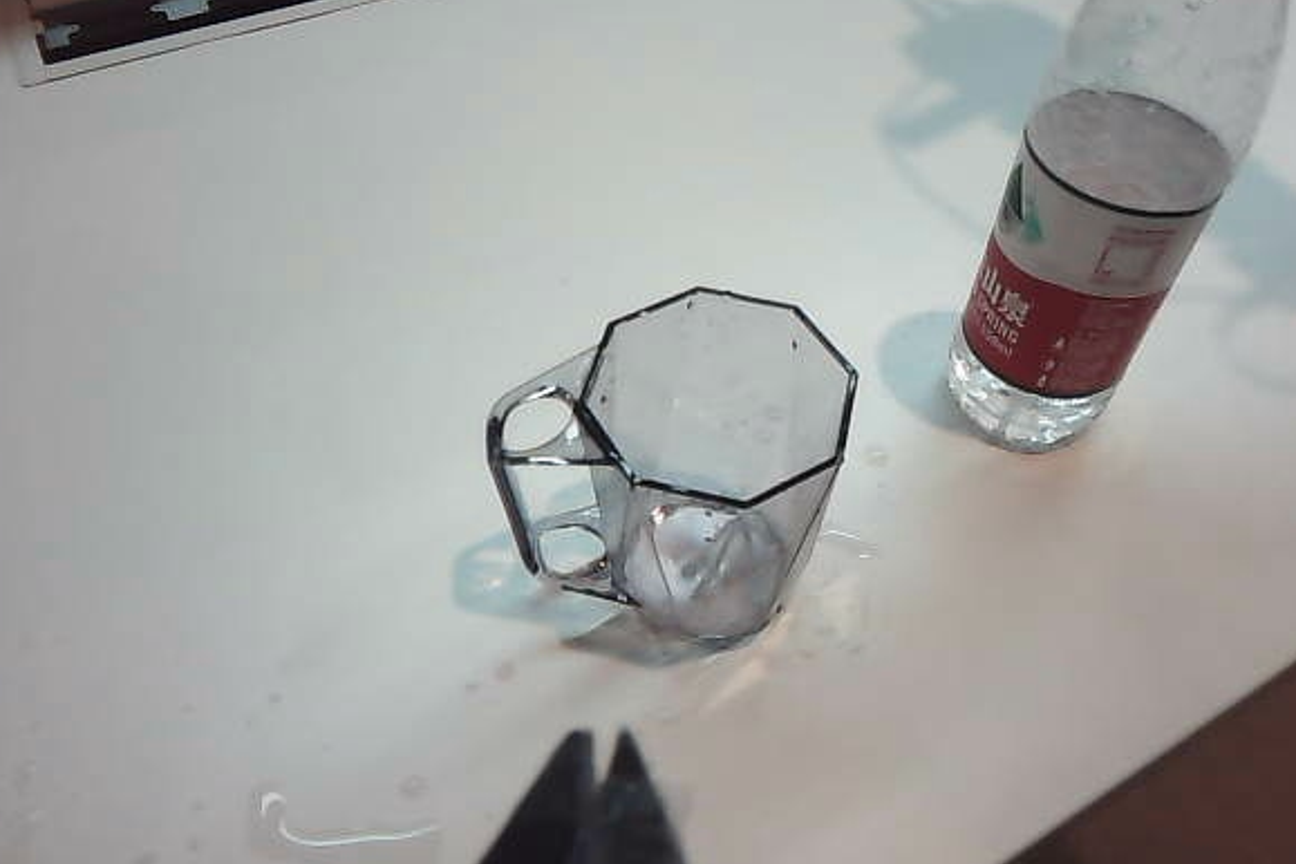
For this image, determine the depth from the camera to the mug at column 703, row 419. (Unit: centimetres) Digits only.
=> 35.0
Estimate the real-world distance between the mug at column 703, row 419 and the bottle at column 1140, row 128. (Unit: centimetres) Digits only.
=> 16.4
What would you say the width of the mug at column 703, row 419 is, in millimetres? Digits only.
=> 97
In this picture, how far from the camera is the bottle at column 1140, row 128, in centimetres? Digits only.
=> 30.3
